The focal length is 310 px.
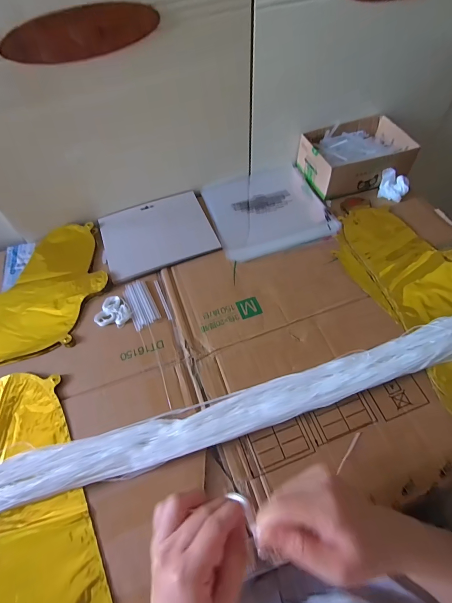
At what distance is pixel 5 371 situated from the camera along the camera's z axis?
0.443 meters

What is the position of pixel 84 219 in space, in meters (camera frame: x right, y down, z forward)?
(-0.300, -0.174, 0.655)

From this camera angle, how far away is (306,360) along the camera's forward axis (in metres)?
0.435

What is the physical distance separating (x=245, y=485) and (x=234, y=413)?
0.081m

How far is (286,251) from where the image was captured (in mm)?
550

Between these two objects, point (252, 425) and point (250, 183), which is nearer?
point (252, 425)

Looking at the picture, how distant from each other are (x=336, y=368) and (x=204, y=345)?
0.184 m

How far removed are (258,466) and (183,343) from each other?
0.190 metres

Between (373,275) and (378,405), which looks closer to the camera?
(378,405)

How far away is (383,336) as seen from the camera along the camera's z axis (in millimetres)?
451

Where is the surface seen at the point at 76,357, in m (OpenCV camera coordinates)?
(-0.218, 0.082, 0.453)

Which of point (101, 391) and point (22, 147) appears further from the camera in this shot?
point (22, 147)

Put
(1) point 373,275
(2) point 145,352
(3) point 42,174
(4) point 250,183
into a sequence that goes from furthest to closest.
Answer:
(4) point 250,183
(3) point 42,174
(1) point 373,275
(2) point 145,352

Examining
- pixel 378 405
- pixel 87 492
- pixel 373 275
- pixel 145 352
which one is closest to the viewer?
pixel 87 492

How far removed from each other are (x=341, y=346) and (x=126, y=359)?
31.1 centimetres

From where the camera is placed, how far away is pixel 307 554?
0.215 m

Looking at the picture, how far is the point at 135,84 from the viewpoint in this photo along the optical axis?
0.601 meters

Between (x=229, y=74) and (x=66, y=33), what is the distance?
34.3 centimetres

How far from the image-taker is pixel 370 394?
0.410m

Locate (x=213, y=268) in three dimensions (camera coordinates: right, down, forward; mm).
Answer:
(-21, -56, 527)

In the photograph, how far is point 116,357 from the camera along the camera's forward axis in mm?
448

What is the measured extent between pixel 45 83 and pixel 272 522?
27.57 inches

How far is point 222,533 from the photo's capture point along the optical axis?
0.233 meters
